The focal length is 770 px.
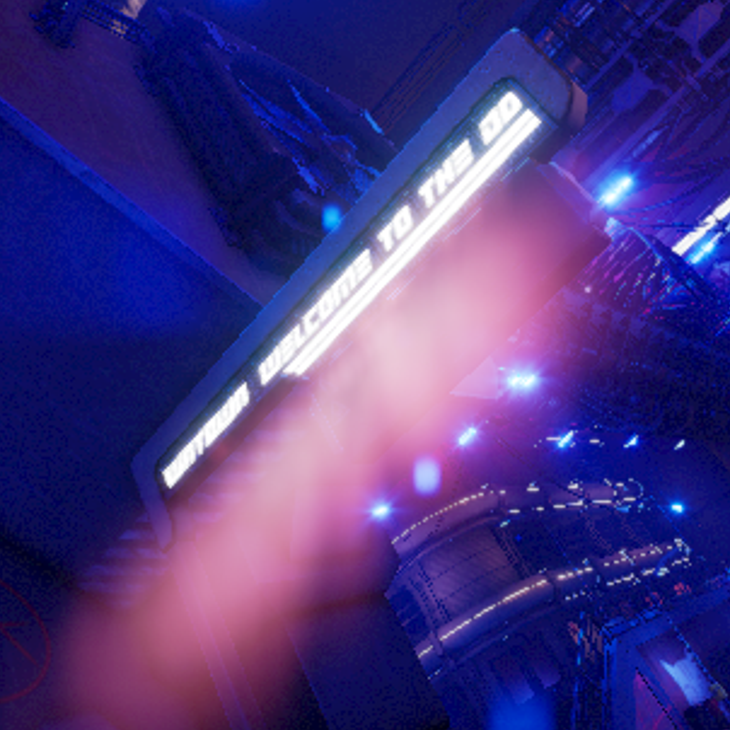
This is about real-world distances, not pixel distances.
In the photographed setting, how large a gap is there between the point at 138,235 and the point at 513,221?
4368mm

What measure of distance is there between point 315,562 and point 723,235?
5259cm

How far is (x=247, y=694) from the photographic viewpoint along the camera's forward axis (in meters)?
6.63

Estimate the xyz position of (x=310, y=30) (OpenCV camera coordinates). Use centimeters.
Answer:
(-550, -3439, 7752)

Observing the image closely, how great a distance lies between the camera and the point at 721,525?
49581 millimetres

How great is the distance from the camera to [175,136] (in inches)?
377

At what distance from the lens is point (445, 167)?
5709 mm

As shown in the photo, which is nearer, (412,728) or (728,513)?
(412,728)

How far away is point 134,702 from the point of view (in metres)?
9.99

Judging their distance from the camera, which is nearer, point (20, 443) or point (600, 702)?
point (20, 443)

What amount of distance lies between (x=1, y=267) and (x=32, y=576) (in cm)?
421

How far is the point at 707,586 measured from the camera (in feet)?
113

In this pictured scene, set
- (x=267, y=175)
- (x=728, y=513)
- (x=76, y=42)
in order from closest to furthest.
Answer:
(x=267, y=175), (x=76, y=42), (x=728, y=513)

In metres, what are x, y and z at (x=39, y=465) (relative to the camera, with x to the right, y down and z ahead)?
(-3.99, 1.20, 9.62)

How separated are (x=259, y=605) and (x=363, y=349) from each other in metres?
4.85

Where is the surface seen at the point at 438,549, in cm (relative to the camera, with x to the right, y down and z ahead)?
(343, 841, 3605)

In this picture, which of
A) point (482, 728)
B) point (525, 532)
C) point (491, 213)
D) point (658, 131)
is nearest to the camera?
point (491, 213)

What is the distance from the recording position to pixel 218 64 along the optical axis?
31.0 ft

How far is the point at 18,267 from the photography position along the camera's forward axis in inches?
329

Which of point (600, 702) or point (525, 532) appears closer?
point (600, 702)

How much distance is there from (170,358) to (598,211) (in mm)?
5290

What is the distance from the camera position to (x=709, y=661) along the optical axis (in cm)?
2744

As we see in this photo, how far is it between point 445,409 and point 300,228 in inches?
135
